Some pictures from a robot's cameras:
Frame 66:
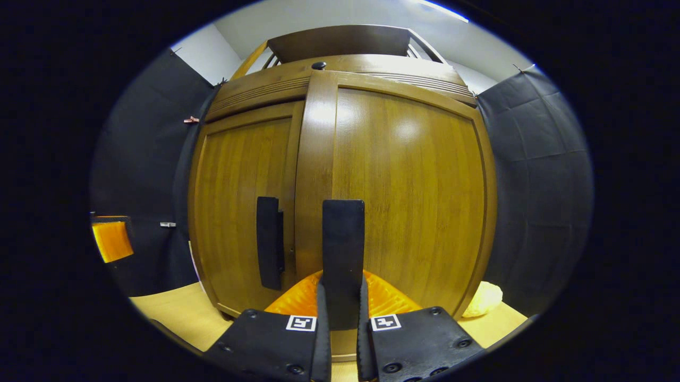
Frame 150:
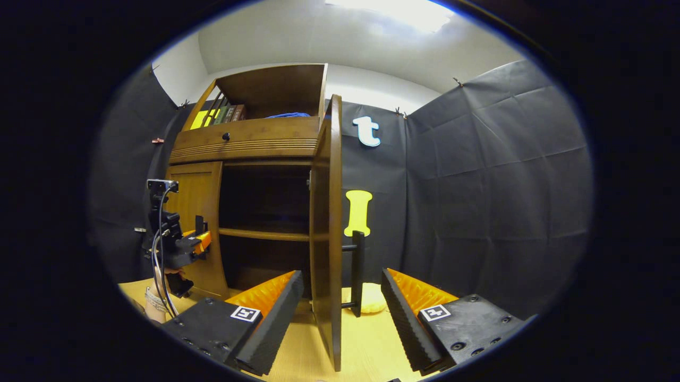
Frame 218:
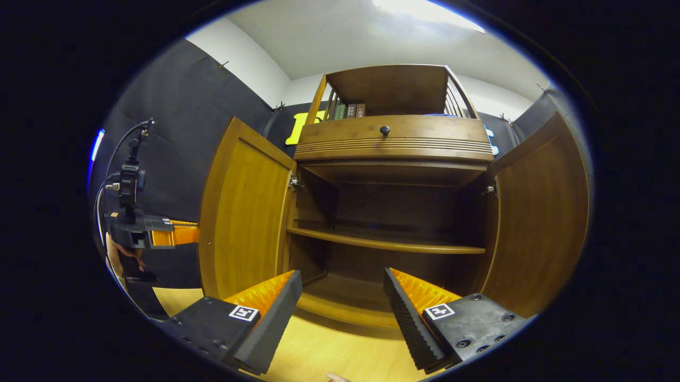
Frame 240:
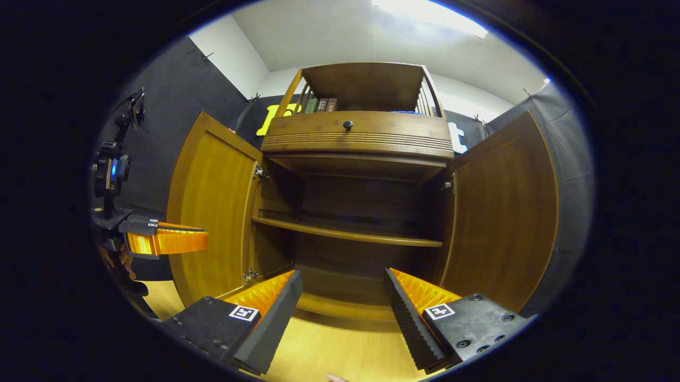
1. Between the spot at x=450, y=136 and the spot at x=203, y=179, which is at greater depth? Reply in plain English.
Farther: the spot at x=450, y=136
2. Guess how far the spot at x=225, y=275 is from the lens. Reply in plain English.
It's about 37 cm away.
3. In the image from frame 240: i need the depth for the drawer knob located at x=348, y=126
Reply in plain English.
Depth: 46 cm.
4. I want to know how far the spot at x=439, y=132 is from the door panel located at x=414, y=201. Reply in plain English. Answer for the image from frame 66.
roughly 13 cm
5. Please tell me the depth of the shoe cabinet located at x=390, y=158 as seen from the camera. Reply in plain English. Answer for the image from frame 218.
Looks like 44 cm.
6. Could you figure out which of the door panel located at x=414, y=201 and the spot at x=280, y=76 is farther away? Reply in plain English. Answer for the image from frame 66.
The spot at x=280, y=76, by depth.
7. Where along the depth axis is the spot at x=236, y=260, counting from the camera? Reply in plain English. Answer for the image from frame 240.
43 cm from the camera.
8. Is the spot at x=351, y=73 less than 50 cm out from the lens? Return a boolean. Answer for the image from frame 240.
False
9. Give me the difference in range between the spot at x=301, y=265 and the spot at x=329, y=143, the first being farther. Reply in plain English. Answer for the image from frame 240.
39 cm.
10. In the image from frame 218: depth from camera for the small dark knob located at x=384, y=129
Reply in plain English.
Maybe 43 cm.
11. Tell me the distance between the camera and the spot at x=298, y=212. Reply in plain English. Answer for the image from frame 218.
Roughly 60 cm.
